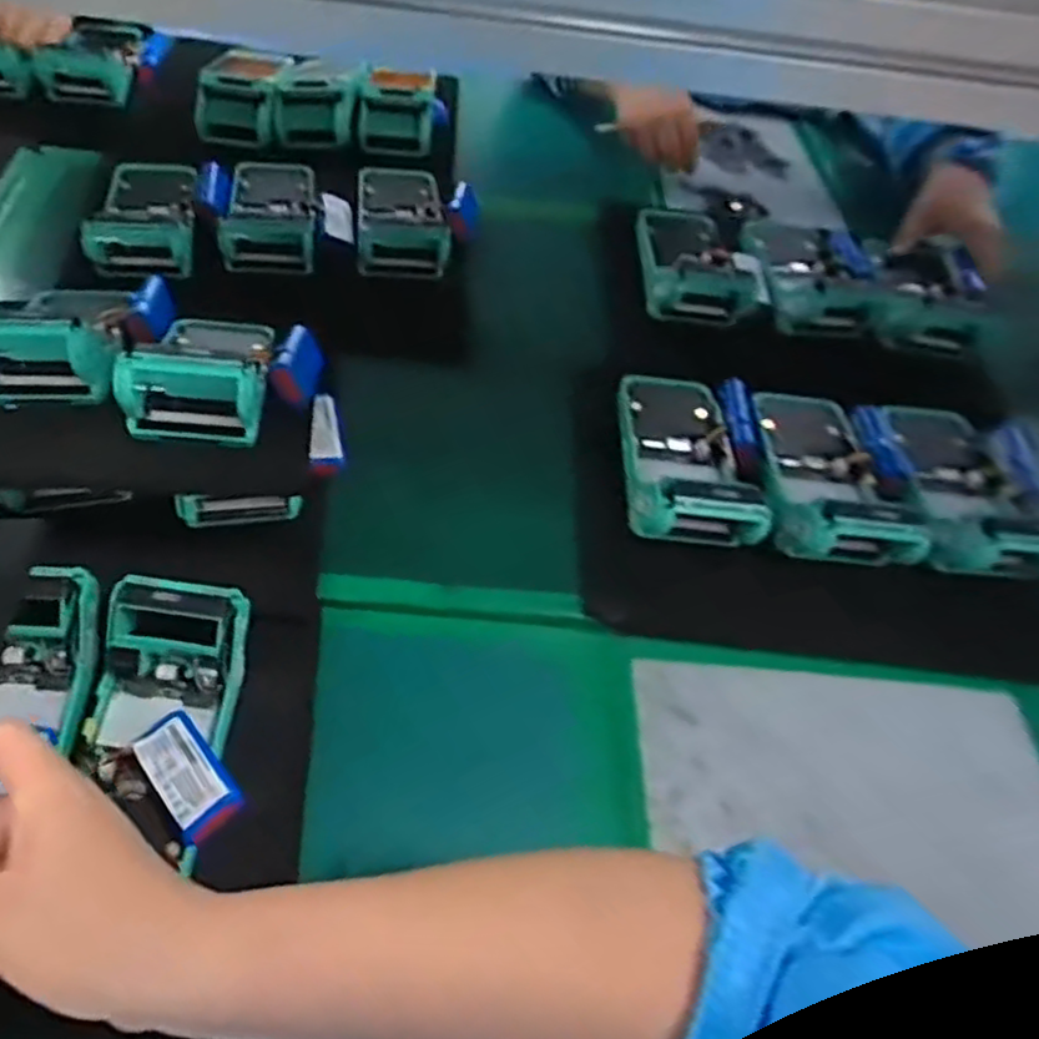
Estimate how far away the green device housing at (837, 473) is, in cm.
61.6
